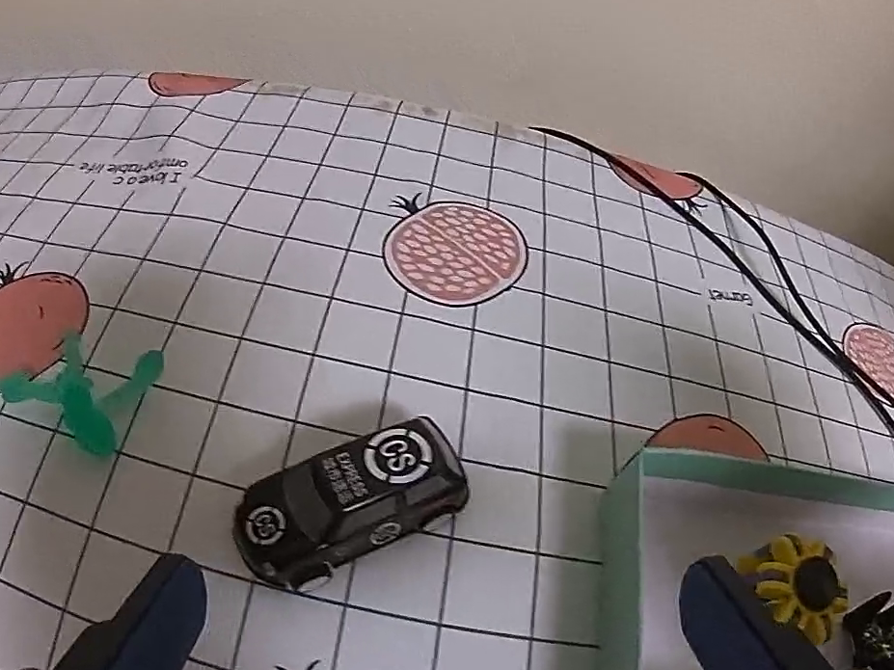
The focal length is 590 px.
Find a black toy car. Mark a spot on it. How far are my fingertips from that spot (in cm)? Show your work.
Where the fingertips would meet: pixel (437, 550), depth ≈ 13.1 cm
Black toy car: pixel (364, 492), depth ≈ 16.2 cm
Forward = object depth − fingertip depth = 16.2 − 13.1 = 3.1 cm
Right of the fingertips ≈ -2.0 cm
Down from the fingertips ≈ -0.8 cm
Straight-line distance = √(forward² + right² + down²) = √(3.1² + (-2.0)² + (-0.8)²) = 3.8 cm
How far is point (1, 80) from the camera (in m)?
0.300
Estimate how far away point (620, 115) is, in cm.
35.0
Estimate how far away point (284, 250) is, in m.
0.246
